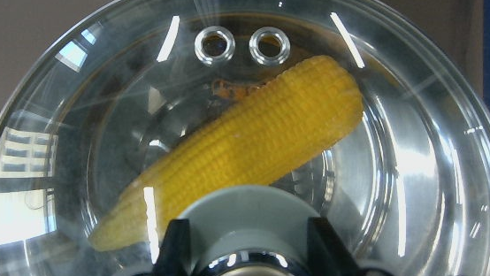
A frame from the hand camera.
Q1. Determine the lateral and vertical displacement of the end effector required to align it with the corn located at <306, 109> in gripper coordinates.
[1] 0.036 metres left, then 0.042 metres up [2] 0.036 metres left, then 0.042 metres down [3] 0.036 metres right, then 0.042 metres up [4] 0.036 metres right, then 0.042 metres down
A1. [3]

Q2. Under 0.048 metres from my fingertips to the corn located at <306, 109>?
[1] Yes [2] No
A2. [2]

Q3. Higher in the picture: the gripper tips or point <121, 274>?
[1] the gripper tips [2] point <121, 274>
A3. [1]

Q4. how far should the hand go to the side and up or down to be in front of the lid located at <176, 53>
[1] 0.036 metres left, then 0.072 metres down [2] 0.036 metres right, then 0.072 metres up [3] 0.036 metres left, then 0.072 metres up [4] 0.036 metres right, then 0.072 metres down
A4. [3]

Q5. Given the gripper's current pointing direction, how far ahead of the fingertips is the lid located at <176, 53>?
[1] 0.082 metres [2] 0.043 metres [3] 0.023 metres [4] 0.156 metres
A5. [1]

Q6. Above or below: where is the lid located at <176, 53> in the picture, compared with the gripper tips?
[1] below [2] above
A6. [2]

